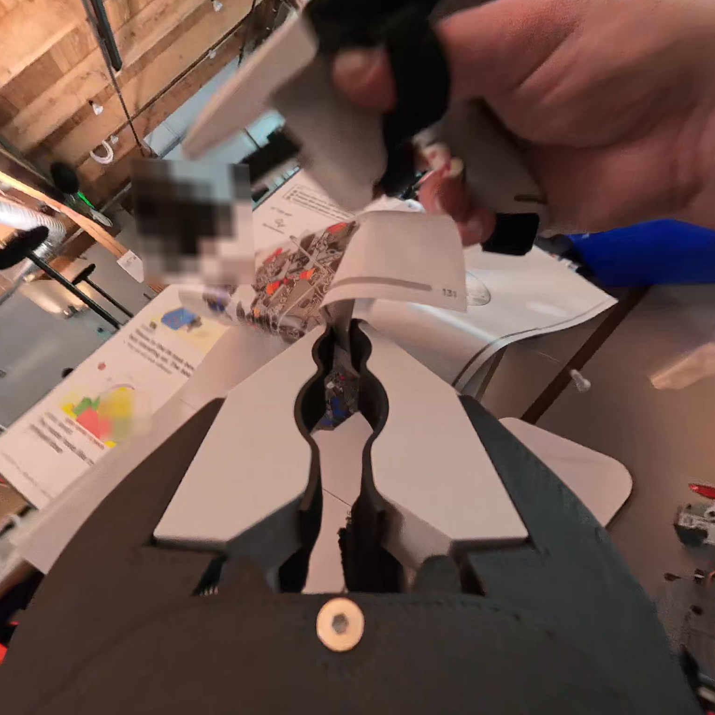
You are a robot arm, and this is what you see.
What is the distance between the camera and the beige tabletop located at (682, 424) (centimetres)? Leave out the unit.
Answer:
35.2
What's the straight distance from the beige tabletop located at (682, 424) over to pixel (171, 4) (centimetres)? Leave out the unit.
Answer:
628.8
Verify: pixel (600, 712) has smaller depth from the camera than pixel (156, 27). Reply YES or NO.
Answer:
YES
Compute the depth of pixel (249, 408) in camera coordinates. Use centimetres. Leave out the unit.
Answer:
9.0
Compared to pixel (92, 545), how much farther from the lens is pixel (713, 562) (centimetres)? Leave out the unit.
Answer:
17.2
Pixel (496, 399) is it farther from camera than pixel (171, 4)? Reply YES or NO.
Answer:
NO
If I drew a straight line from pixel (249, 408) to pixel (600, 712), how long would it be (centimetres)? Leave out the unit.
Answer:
7.6
